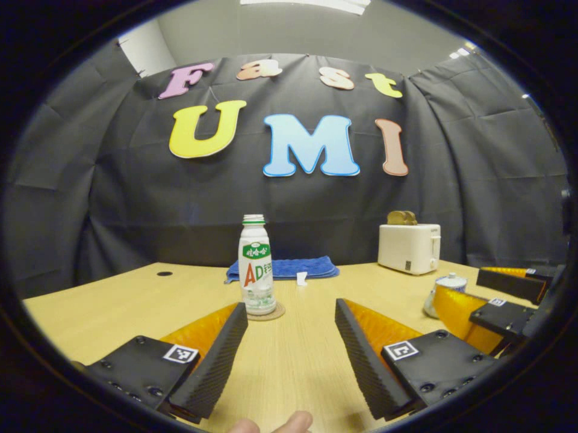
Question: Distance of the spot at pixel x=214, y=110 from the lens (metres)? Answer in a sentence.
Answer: In camera coordinates, the spot at pixel x=214, y=110 has a depth of 0.662 metres.

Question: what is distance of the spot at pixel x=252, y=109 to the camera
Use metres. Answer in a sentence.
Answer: The spot at pixel x=252, y=109 is at a depth of 0.682 metres.

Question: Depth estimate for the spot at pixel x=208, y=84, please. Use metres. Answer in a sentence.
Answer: From the viewpoint of this photo, the spot at pixel x=208, y=84 is 0.666 metres away.

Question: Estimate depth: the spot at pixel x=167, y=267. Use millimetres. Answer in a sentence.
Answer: The camera is separated from the spot at pixel x=167, y=267 by 626 millimetres.

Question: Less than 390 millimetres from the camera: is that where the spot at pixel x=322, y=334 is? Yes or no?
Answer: Yes.

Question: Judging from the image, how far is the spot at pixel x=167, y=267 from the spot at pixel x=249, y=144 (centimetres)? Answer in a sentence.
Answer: Measured point to point, the spot at pixel x=167, y=267 and the spot at pixel x=249, y=144 are 63.3 centimetres apart.

